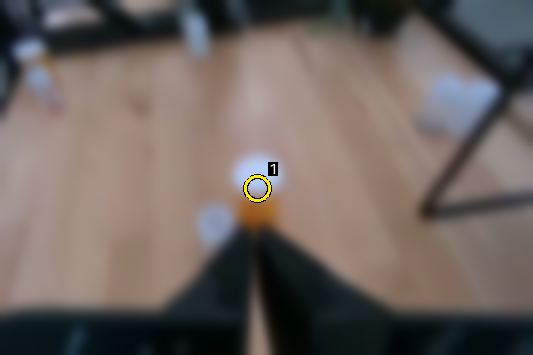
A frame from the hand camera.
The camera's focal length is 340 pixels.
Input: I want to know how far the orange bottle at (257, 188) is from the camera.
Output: 303 mm
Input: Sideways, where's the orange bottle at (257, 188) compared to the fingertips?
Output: 23 mm to the right
